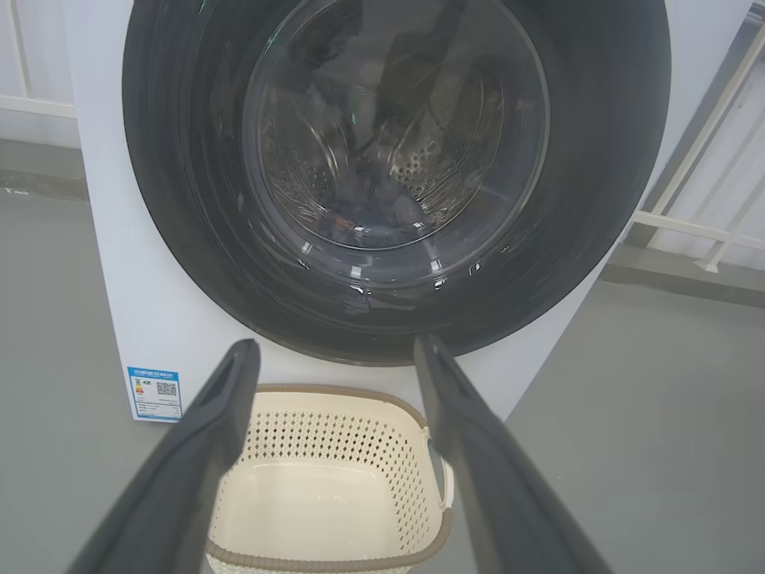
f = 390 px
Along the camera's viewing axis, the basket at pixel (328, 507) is 21.0 inches out.
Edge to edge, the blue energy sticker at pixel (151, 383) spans 2.6 inches.
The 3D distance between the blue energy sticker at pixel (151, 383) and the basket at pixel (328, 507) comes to 11.6 inches.
